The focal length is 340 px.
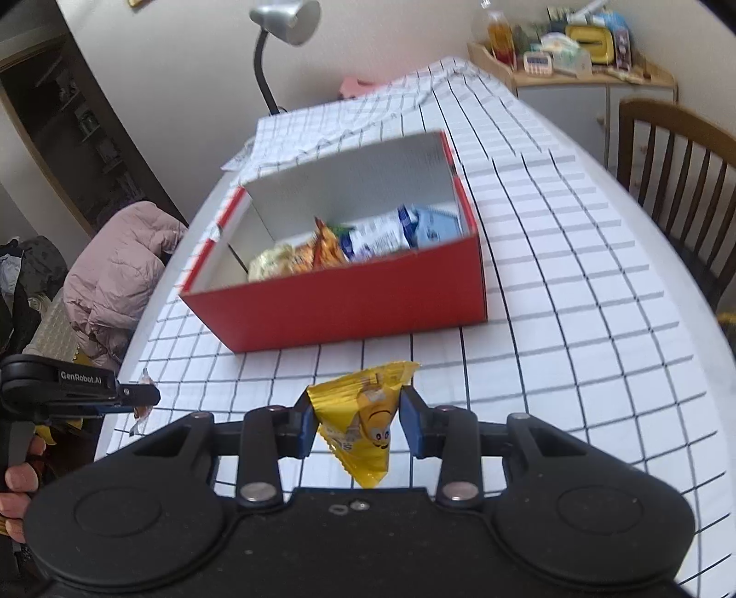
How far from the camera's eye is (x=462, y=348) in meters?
0.297

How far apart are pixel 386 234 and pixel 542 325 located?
180 mm

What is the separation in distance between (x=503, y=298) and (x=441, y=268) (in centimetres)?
10.5

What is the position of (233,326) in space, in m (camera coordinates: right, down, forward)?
(-0.131, 0.013, 0.333)

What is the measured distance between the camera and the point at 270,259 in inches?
15.73

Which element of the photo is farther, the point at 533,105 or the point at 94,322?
the point at 94,322

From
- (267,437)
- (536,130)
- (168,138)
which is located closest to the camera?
(267,437)

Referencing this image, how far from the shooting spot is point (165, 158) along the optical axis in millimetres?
1087

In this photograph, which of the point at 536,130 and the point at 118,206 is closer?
the point at 536,130

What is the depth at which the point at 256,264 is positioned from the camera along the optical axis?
0.406 meters

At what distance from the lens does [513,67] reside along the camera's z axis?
67.5cm

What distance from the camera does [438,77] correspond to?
28.13 inches

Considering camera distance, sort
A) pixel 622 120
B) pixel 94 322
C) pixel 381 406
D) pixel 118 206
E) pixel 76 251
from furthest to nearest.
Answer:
pixel 118 206 → pixel 76 251 → pixel 94 322 → pixel 622 120 → pixel 381 406

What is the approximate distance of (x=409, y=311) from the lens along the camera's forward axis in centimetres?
29.5

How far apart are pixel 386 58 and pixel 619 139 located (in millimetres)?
733

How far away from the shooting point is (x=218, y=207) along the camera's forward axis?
69.1 cm

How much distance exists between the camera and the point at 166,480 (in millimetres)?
54

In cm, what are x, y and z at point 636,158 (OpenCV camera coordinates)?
(77.2, -43.4, 65.4)

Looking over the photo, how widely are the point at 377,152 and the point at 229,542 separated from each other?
421 mm

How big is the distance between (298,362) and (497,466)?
0.216 m

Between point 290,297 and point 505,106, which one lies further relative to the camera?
point 505,106

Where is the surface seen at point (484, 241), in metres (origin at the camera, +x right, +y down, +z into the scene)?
(0.141, -0.083, 0.372)

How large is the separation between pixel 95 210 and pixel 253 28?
3.163 meters
